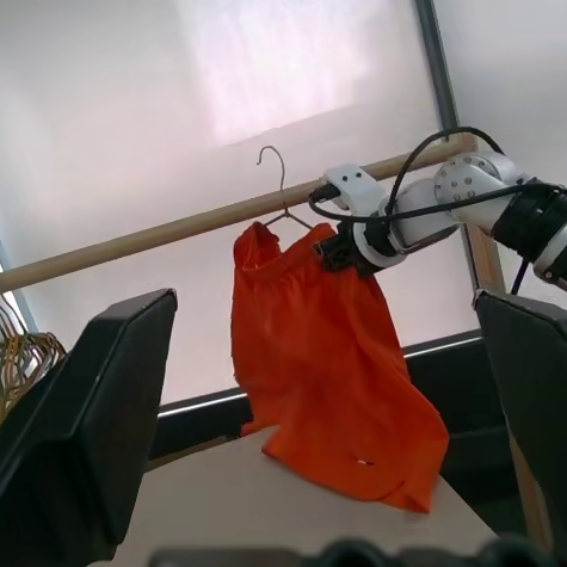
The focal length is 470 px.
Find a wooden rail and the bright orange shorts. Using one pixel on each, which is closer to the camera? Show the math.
Wooden rail: pixel (173, 230), depth: about 63.4 cm
Bright orange shorts: pixel (321, 352), depth: about 57.6 cm
Depths: 57.6 < 63.4
Closer: bright orange shorts
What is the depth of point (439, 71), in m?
1.085
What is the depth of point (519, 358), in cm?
8.9
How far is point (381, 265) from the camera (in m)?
0.481
